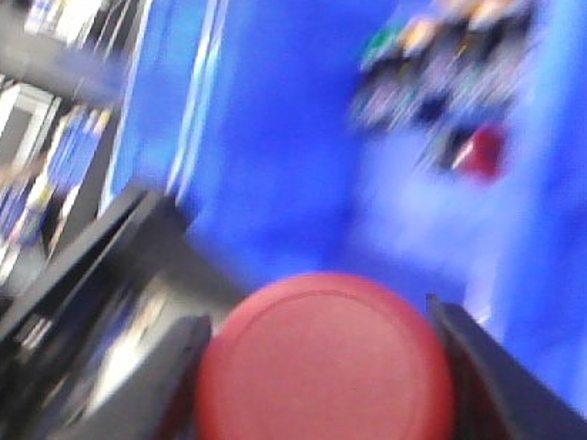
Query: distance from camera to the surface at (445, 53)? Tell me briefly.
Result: Measured from the camera, the surface at (445, 53) is 18.2 inches away.
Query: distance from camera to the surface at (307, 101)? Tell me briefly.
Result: Measured from the camera, the surface at (307, 101) is 24.1 inches away.
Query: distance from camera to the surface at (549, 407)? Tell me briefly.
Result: Measured from the camera, the surface at (549, 407) is 3.3 inches away.
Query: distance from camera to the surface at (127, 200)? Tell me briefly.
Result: Measured from the camera, the surface at (127, 200) is 8.3 inches away.
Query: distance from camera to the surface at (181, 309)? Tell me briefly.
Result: Measured from the camera, the surface at (181, 309) is 8.4 inches away.
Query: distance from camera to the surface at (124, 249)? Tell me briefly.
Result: Measured from the camera, the surface at (124, 249) is 8.3 inches away.
